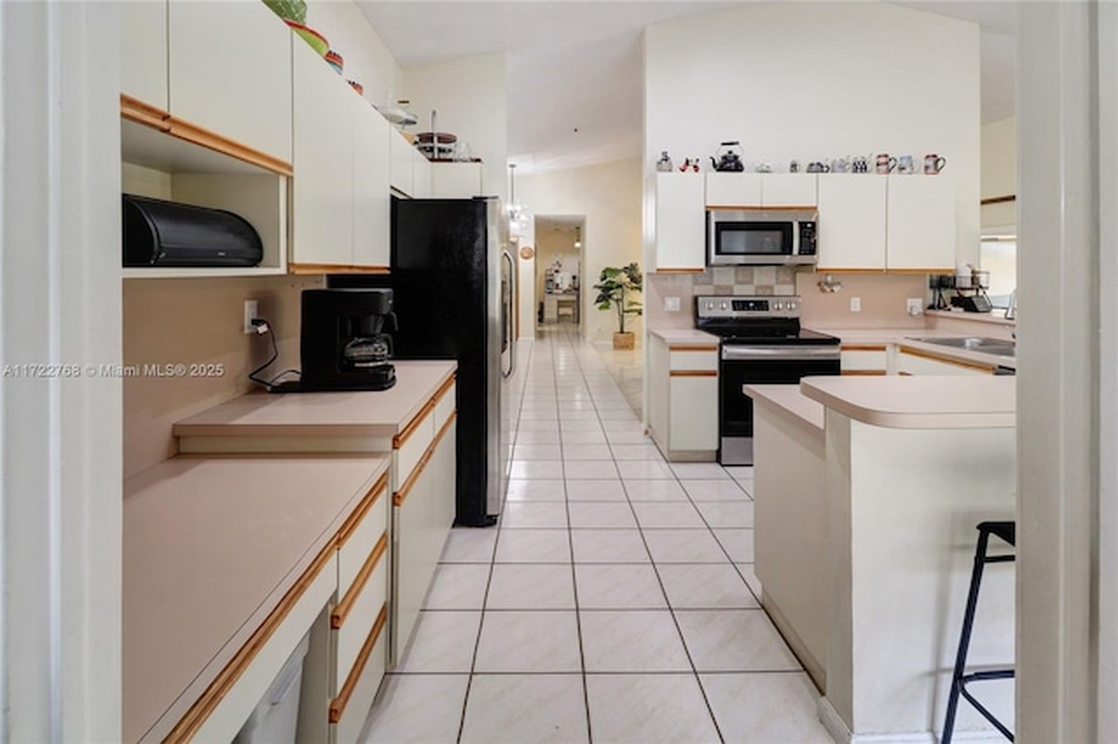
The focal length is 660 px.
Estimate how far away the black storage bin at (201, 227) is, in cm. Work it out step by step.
Edges: (122, 237), (260, 237)
Actual size ≈ 28.9 cm
Size in pixels = 260 − 122 = 138 px
Depth = focal length × actual size / size in pixels = 660 × 28.9 / 138 = 138.2 cm
